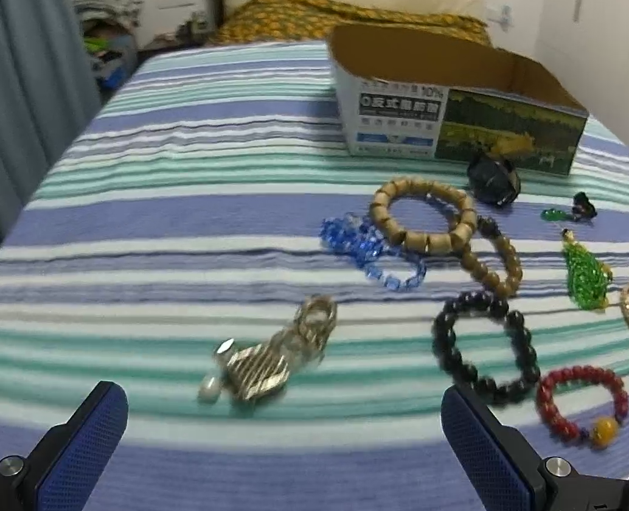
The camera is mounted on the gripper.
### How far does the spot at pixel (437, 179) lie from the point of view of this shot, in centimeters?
33.0 cm

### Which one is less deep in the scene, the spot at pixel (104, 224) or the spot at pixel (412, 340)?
the spot at pixel (412, 340)

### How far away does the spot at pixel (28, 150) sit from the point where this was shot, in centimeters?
120.9 cm

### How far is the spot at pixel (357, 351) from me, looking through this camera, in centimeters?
20.2 cm

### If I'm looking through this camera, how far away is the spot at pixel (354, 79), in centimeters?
30.0 cm

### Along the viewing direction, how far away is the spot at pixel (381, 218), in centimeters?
26.8 cm

